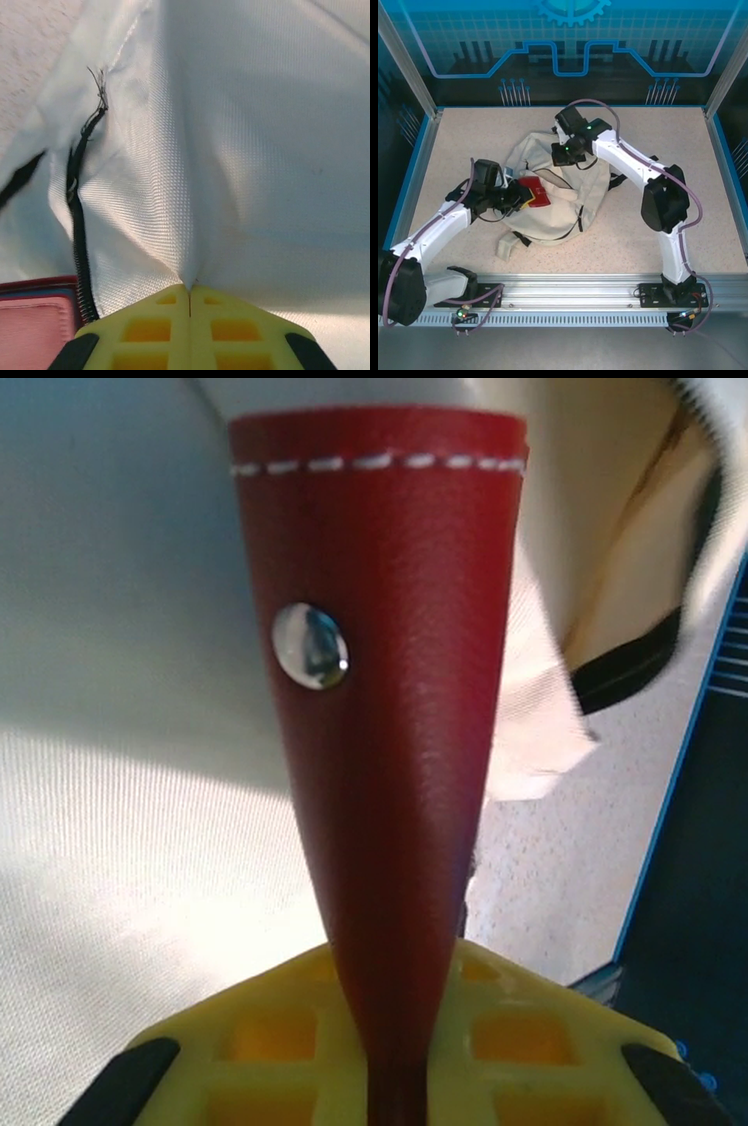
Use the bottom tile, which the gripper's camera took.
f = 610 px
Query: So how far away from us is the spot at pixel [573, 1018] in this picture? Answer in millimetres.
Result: 67mm
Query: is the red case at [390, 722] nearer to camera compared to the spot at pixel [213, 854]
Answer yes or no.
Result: Yes
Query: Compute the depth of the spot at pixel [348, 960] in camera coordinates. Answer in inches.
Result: 2.4in
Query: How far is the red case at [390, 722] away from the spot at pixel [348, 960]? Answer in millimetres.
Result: 26mm
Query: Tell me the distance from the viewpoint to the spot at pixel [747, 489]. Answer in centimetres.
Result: 13.5cm
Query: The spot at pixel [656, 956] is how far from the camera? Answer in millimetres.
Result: 738mm
